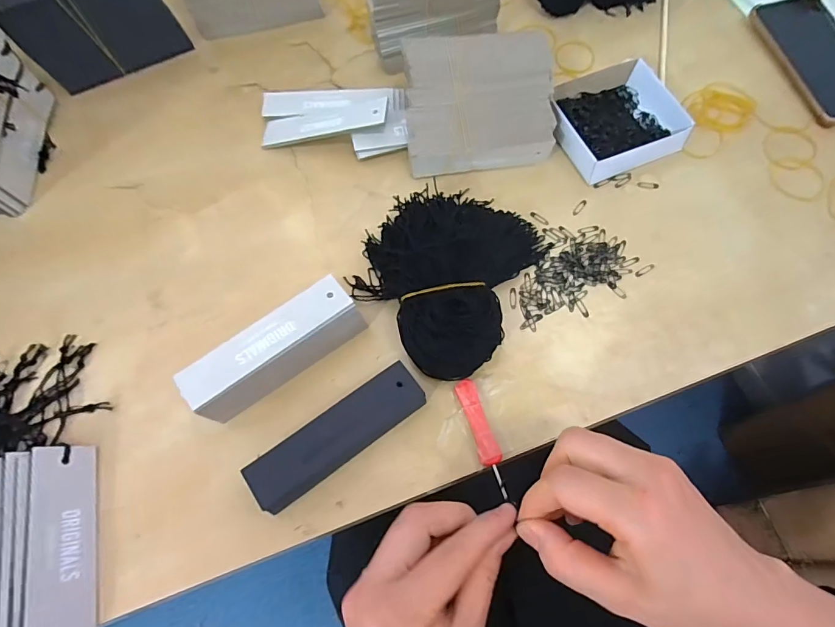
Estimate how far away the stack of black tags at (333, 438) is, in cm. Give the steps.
Opposite edges: (253, 496), (415, 379)
Real size parallel to the image plane ~ 14.1 cm
Size in pixels = sqrt((415 - 253)**2 + (496 - 379)**2) = 200 px
Focal length ~ 430 px
Distance from the camera = focal length * real size / size in pixels = 430 * 14.1 / 200 = 30.3 cm
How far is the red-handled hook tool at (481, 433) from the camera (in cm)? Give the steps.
Opposite edges: (461, 381), (507, 501)
Real size parallel to the image plane ~ 9.3 cm
Size in pixels = sqrt((507 - 461)**2 + (501 - 381)**2) = 129 px
Distance from the camera = focal length * real size / size in pixels = 430 * 9.3 / 129 = 31.0 cm
